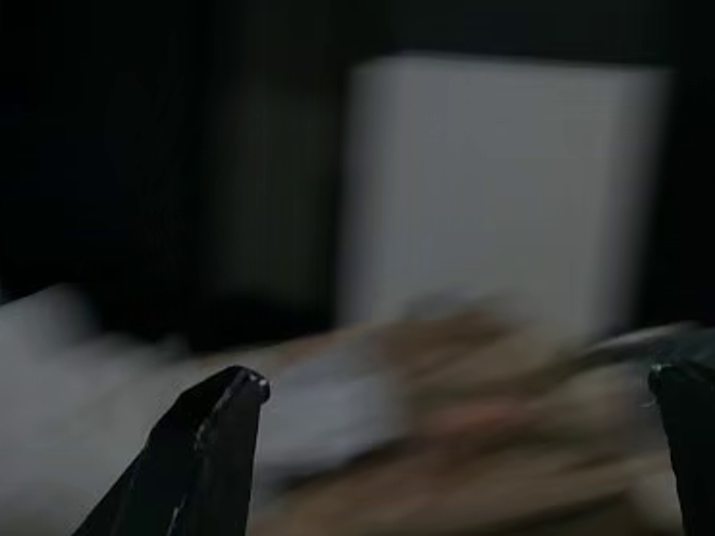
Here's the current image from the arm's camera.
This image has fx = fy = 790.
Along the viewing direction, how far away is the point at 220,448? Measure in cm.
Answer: The distance from the camera to the point at 220,448 is 9.0 centimetres.
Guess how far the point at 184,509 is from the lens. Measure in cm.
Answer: In camera coordinates, the point at 184,509 has a depth of 7.7 centimetres.
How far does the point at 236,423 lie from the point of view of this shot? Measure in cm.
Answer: Seen from the camera, the point at 236,423 lies at a depth of 9.7 centimetres.
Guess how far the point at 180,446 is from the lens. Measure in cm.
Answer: Relative to the camera, the point at 180,446 sits at a depth of 8.5 centimetres.
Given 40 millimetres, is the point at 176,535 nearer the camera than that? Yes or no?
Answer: no
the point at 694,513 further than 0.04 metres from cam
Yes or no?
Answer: yes
